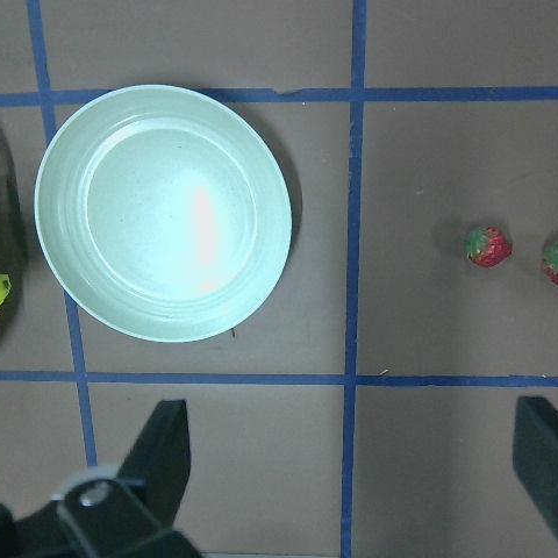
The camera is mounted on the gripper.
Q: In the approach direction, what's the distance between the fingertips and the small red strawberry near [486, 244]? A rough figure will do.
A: About 261 millimetres
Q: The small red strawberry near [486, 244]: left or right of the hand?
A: Right
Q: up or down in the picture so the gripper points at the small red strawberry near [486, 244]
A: Up
